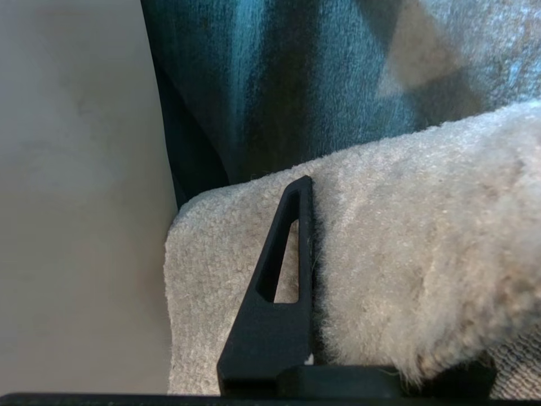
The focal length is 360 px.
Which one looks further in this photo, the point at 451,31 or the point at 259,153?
the point at 259,153

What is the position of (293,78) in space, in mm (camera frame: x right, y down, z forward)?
(20, -102, 298)

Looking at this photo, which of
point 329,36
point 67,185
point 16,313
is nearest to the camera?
point 67,185

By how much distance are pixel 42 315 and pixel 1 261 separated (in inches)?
1.73

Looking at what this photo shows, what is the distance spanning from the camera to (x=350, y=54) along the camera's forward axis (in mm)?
228

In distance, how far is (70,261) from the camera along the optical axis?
0.556 feet

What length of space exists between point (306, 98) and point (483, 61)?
6.07 inches

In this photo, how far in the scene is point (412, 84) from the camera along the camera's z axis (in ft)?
0.620

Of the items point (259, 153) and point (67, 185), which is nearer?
point (67, 185)

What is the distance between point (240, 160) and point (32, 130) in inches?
14.26

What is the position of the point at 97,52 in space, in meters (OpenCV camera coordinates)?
(-0.054, -0.047, 0.119)

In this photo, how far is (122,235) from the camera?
178mm

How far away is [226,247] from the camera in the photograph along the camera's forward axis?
14.7 cm

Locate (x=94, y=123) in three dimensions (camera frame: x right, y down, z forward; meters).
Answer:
(-0.062, -0.028, 0.135)

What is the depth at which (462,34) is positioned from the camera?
155 millimetres

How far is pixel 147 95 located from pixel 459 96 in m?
0.139

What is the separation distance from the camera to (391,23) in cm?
19.0

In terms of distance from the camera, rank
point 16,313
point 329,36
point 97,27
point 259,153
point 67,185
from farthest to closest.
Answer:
point 259,153
point 329,36
point 16,313
point 67,185
point 97,27

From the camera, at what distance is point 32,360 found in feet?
0.580

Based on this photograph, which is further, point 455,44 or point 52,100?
point 455,44

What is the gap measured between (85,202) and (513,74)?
7.19 inches

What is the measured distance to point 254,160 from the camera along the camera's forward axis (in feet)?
1.432
